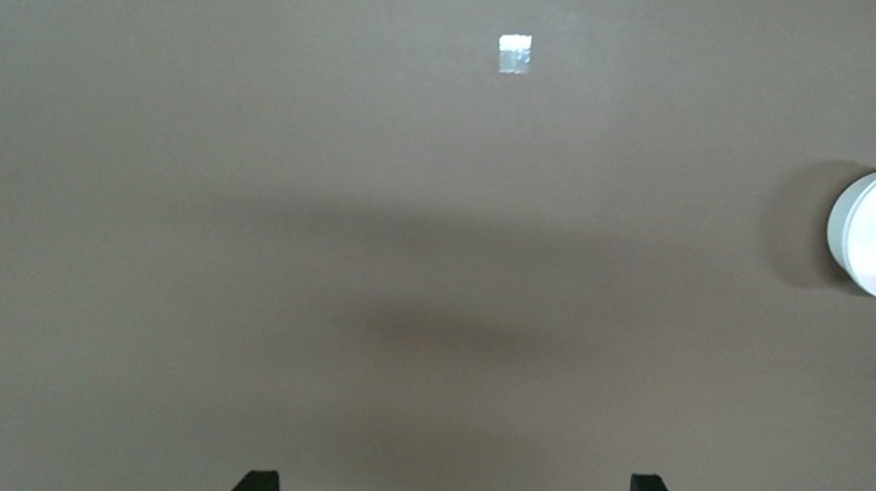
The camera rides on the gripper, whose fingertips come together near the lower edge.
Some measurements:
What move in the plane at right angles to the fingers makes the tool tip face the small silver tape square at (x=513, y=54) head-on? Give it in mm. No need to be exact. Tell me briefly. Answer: About 25 mm to the right and 205 mm up.
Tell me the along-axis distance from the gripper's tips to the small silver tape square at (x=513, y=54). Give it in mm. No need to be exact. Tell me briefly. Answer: 346 mm or so.
